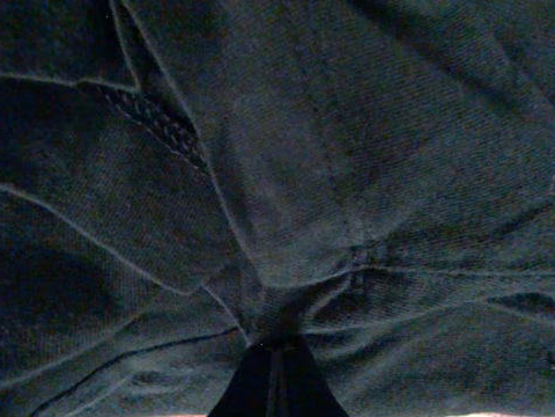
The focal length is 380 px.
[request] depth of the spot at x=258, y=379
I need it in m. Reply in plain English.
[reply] Looking through the camera, the spot at x=258, y=379 is about 0.065 meters away.
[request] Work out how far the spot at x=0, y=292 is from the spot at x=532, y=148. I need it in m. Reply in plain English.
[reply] A string stretched from the spot at x=0, y=292 to the spot at x=532, y=148 would measure 0.095 meters.
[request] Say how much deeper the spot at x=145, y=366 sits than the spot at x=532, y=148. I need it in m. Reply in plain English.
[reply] Relative to the spot at x=532, y=148, the spot at x=145, y=366 is further back by 0.025 meters.
